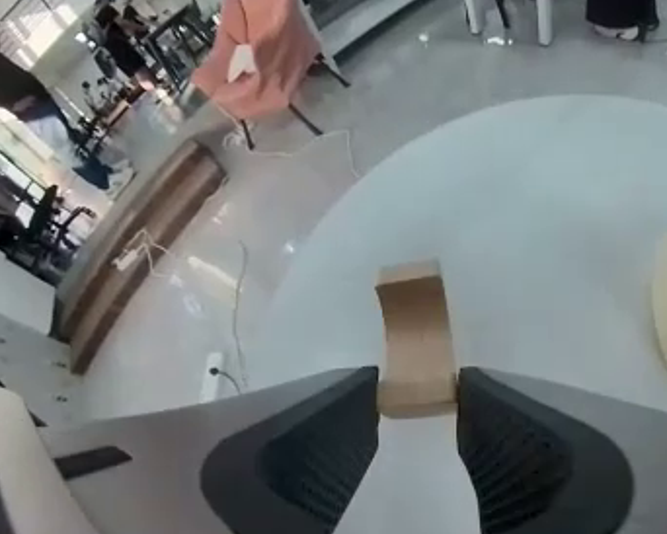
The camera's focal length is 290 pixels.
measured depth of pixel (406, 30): 1.70 m
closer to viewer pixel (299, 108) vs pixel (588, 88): Pixel (588, 88)
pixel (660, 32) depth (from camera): 0.62 m
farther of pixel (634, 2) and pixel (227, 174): Pixel (227, 174)
